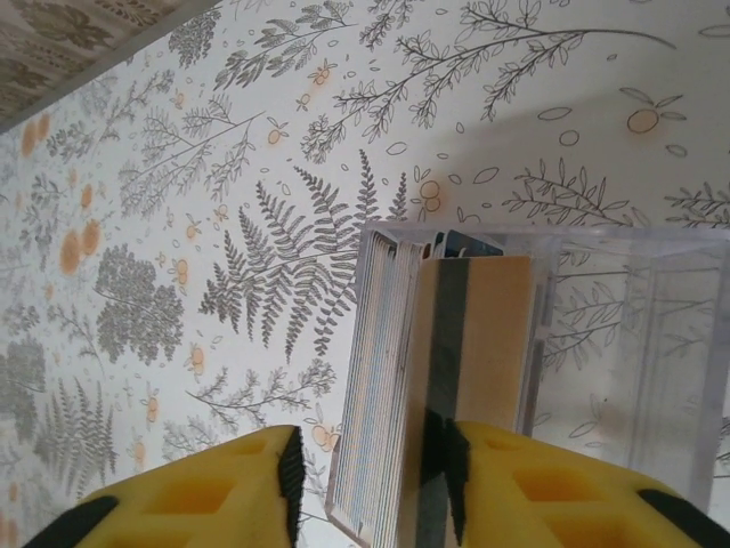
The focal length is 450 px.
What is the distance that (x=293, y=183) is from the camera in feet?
0.774

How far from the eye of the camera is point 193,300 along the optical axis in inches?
11.06

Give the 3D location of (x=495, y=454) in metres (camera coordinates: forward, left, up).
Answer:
(0.074, -0.021, -0.030)

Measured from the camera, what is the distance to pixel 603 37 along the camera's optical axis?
15.2 cm

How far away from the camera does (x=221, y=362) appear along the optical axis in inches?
10.27

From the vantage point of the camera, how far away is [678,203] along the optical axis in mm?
137

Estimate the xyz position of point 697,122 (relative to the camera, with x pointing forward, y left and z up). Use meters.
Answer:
(0.135, -0.101, 0.046)

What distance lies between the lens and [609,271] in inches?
5.79

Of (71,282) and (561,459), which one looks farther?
(71,282)

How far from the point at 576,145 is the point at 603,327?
0.063m

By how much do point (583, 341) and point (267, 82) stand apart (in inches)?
8.37

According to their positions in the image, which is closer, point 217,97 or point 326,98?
point 326,98

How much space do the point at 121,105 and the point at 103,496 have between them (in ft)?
1.228

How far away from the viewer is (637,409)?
0.140m

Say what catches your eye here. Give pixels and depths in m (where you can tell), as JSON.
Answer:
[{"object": "clear box", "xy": [639, 331]}, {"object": "tan card", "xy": [491, 343], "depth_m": 0.103}, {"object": "credit cards", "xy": [382, 343]}]

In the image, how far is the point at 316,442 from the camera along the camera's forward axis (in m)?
0.215

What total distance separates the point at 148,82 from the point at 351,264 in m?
0.244
